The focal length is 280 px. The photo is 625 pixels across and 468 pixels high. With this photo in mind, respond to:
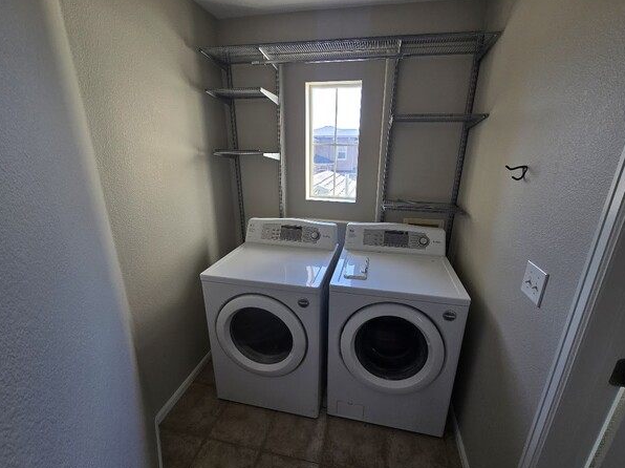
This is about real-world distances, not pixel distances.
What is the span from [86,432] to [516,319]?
1334 millimetres

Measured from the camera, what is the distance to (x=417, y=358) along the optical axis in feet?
4.83

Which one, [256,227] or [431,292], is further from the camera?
[256,227]

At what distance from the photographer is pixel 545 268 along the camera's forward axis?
0.88 metres

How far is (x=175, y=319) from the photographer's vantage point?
1.72 m

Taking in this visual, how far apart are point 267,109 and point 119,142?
1083 mm

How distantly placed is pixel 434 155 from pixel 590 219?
1.31m

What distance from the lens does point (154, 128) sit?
4.88 ft

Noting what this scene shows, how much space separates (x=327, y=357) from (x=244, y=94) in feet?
6.01

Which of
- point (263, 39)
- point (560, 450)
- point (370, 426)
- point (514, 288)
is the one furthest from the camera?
point (263, 39)

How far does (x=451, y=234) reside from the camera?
200 cm

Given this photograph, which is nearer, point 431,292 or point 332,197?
point 431,292

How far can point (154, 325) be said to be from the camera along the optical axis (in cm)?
157

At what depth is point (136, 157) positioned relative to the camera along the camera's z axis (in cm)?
139

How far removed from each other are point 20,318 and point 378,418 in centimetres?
165

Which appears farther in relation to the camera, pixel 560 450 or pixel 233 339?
pixel 233 339

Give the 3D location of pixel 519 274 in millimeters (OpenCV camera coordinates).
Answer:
(779, 153, 1039)

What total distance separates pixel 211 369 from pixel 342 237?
1.36 metres

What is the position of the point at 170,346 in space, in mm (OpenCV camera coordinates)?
(-853, 682, 1694)

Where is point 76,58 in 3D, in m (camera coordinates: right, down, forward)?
(-0.89, -0.66, 1.10)

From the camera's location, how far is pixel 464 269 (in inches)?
66.6

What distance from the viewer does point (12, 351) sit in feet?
1.48

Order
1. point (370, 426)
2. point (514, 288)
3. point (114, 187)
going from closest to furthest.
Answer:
point (514, 288)
point (114, 187)
point (370, 426)
